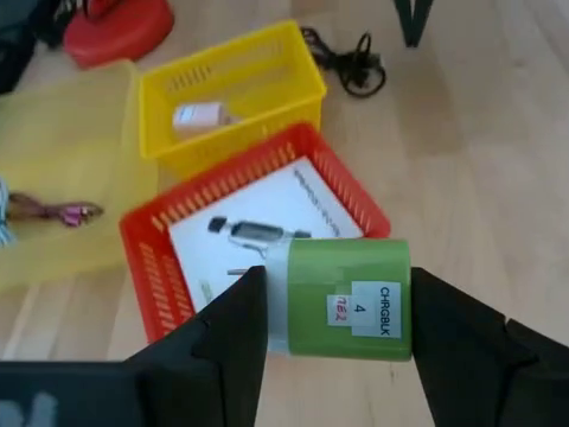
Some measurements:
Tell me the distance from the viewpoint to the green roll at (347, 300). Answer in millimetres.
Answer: 92 mm.
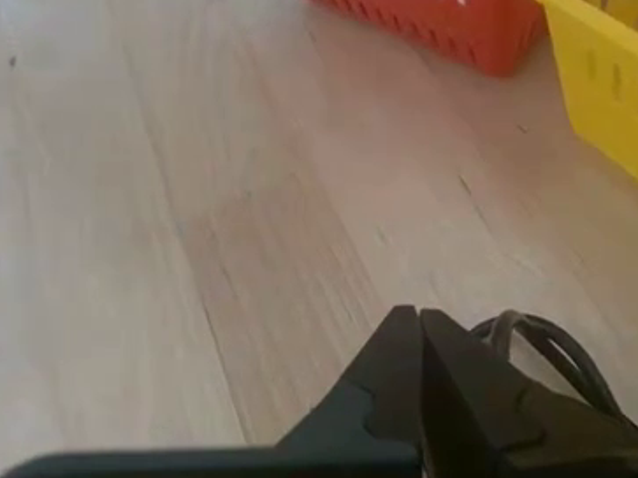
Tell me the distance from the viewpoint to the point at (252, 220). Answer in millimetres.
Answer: 184 mm.
